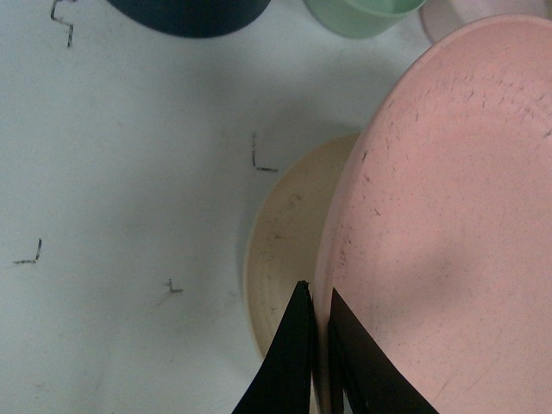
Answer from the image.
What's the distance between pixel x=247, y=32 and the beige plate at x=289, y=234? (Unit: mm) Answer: 172 millimetres
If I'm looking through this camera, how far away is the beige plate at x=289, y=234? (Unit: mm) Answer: 240 millimetres
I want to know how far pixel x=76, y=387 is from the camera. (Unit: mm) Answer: 203 millimetres
